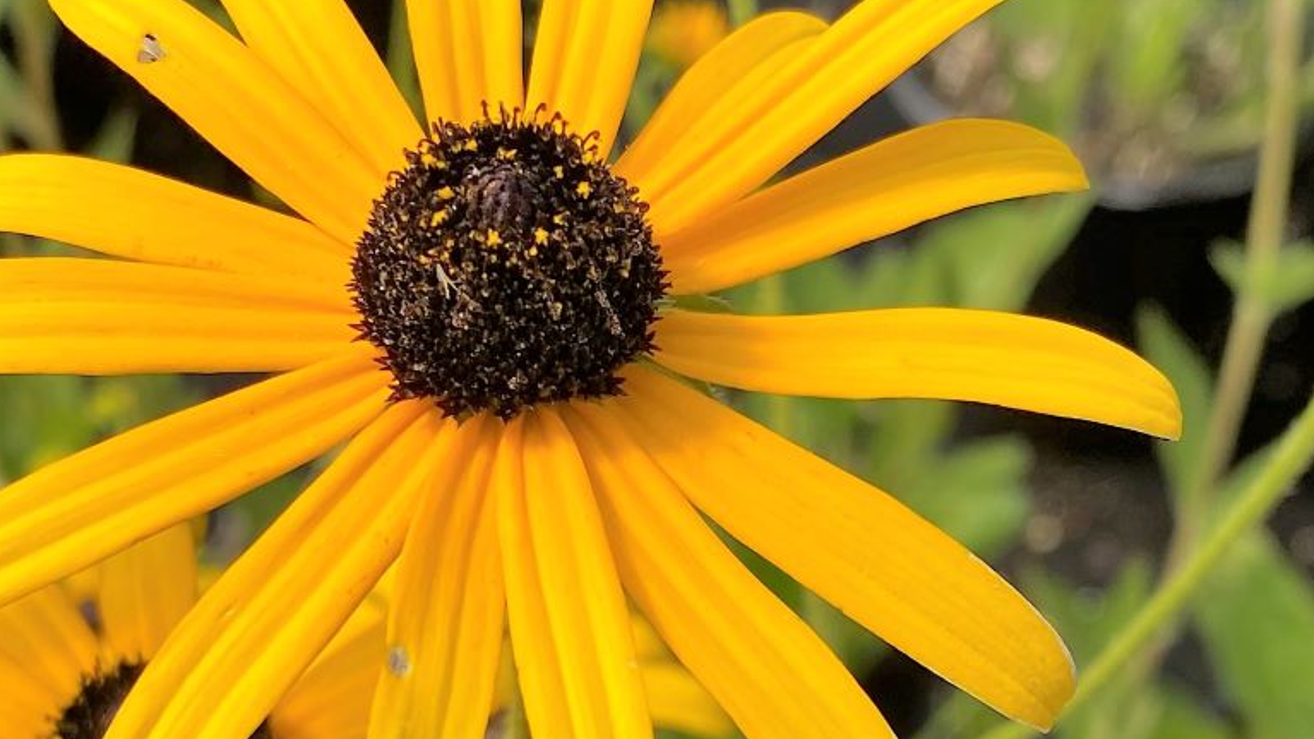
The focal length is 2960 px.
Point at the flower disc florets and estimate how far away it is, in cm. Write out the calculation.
Pixel: (507, 270)
Edges: (357, 300), (653, 239)
Size in the image = √((653 − 357)² + (300 − 239)²) = 302 px
Real size ≈ 1.6 cm
Distance from the camera = focal length × real size / size in the image = 2960 × 1.6 / 302 = 15.7 cm
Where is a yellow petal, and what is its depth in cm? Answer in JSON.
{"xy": [576, 664], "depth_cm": 15.4}
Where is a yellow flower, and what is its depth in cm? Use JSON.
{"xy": [501, 379], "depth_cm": 16.1}
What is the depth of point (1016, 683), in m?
0.152
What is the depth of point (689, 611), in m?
0.157
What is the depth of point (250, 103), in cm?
16.8
